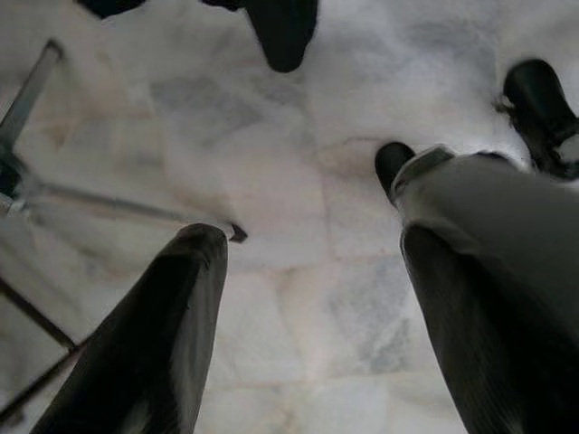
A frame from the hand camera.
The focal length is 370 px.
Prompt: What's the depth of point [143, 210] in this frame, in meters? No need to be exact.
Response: about 0.48 m

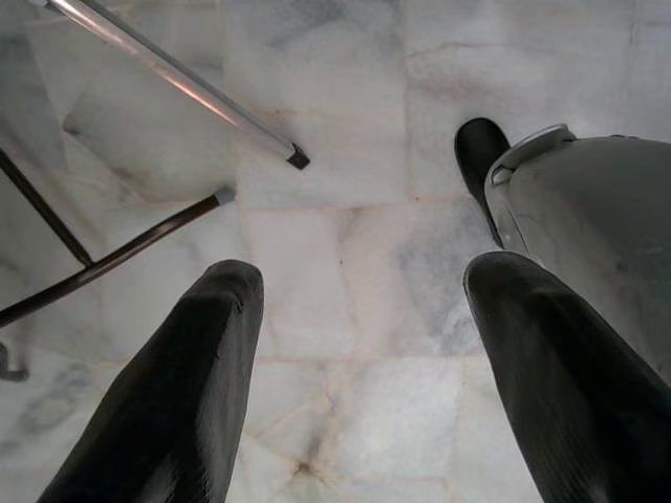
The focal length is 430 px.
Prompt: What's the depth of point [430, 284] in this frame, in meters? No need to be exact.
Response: about 0.66 m

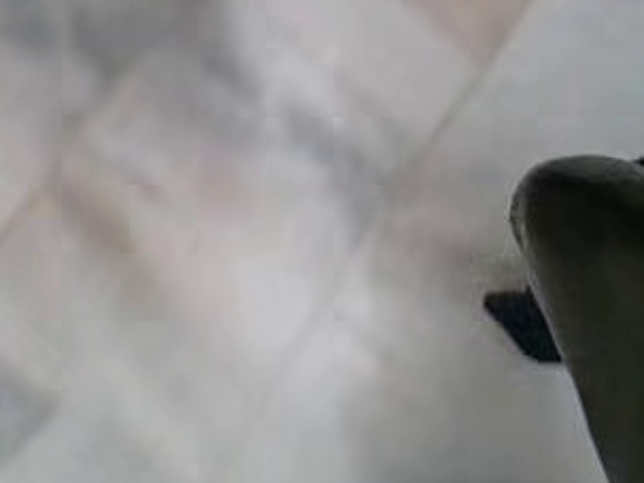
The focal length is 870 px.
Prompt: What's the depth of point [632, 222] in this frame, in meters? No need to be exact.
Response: about 0.09 m

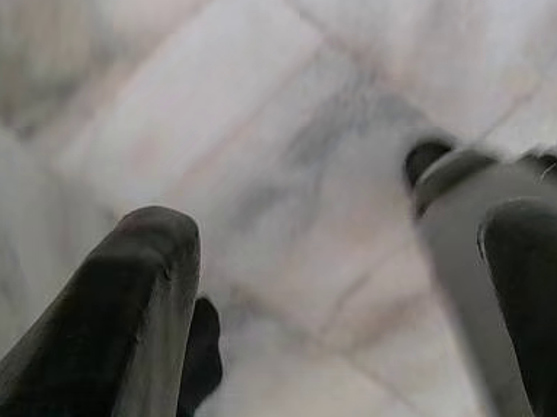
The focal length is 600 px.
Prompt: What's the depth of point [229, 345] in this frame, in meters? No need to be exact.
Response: about 0.73 m

